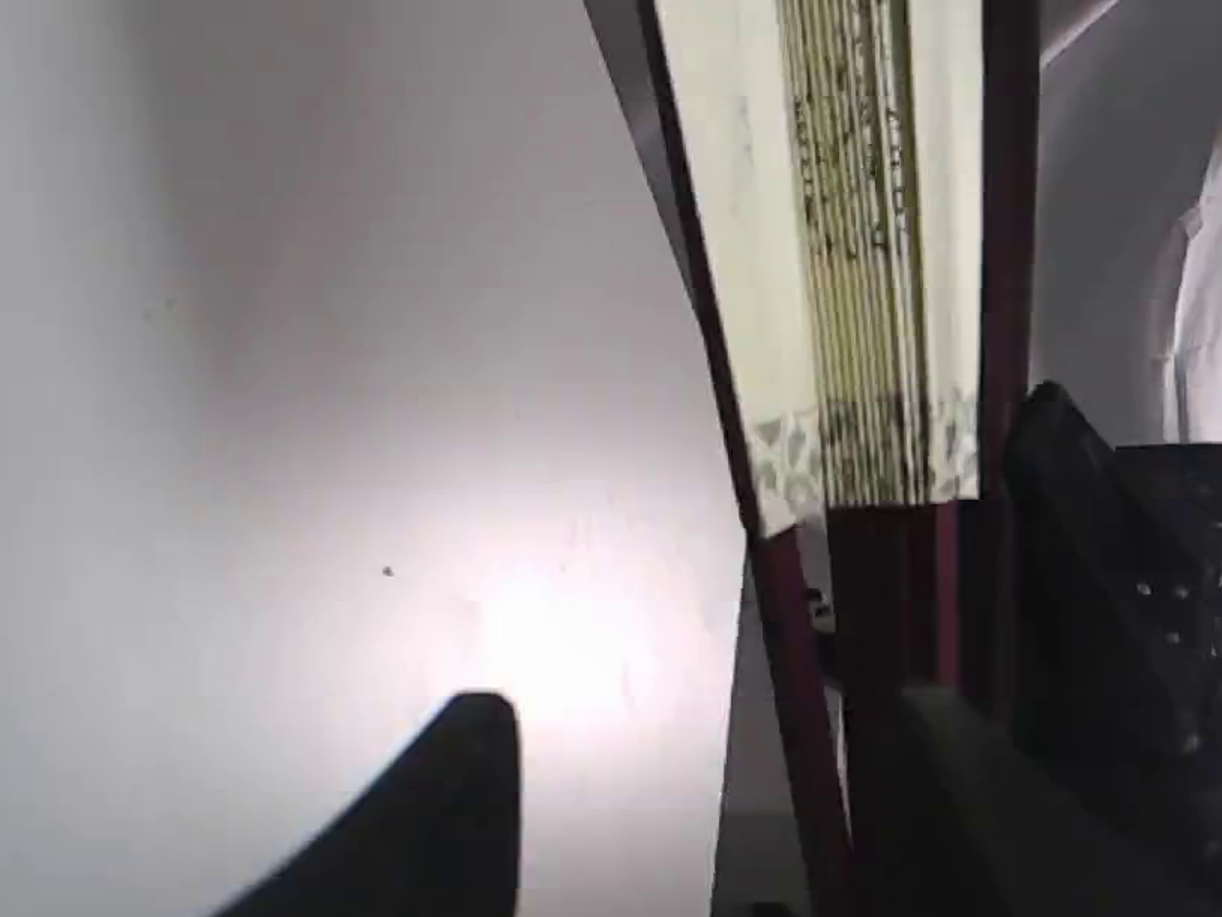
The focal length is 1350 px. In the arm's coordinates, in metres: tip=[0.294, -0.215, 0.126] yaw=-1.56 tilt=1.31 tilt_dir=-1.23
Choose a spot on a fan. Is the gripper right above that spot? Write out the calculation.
Fan: pixel (856, 239)
Spot straight below the gripper: left of the image
Offset right in the image ≈ 0.112 m
Offset up in the image ≈ 0.064 m
Image right, in the arm's axes = (cos(yaw), sin(yaw)) = (cos(-1.56), sin(-1.56)) = (0.011, -1.000)
Image up, in the arm's axes = (-sin(yaw), cos(yaw)) = (1.000, 0.011)
Move = offset right × image right + offset up × image up = 0.112 × (0.011, -1.000) + 0.064 × (1.000, 0.011) = (0.065, -0.111) m
New position = tip + move = (0.294, -0.215) + (0.065, -0.111) = (0.359, -0.326) m
Length of the move = √(0.065² + (-0.111)²) = 0.129 m
Lined up (within 0.02 m)? 0.129 ≥ 0.02, so no
